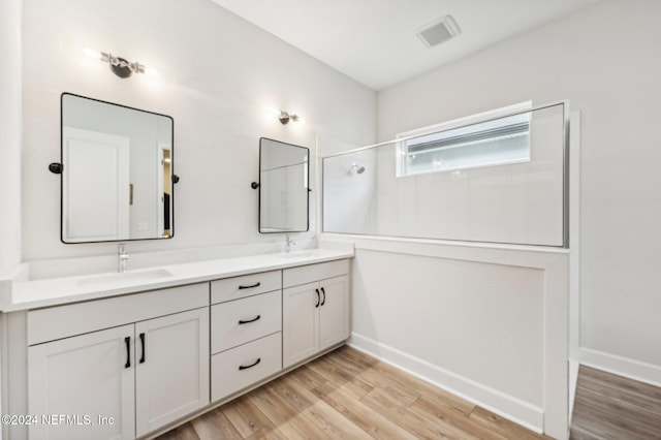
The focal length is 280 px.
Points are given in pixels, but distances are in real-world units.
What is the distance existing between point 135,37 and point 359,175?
2098 millimetres

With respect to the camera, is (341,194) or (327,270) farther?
(341,194)

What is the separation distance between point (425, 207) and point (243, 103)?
179 cm

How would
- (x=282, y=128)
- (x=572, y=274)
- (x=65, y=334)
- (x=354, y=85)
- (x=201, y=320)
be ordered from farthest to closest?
(x=354, y=85)
(x=282, y=128)
(x=572, y=274)
(x=201, y=320)
(x=65, y=334)

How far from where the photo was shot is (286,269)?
208cm

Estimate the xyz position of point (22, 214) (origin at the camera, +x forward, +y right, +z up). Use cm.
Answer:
(149, -165, 3)

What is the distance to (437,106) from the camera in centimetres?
327

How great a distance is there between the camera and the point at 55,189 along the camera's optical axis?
1599 millimetres

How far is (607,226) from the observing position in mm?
2232

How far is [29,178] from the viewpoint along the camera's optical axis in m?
1.52

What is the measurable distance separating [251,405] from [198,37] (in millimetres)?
2678

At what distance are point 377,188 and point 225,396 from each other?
6.74 feet

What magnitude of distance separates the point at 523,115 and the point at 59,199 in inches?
114

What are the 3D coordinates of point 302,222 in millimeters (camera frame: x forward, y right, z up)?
(2926, -298, -27)

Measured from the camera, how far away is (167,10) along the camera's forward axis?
6.61ft

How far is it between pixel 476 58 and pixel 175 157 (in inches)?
122

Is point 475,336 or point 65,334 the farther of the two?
point 475,336

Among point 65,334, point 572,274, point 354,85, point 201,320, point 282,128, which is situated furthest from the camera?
point 354,85

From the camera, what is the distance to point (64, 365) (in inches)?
48.6

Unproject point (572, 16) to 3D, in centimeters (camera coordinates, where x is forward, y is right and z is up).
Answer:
(238, 206, 174)

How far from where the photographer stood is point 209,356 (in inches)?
65.8

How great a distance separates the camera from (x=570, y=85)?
2.40 metres

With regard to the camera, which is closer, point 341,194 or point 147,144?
point 147,144
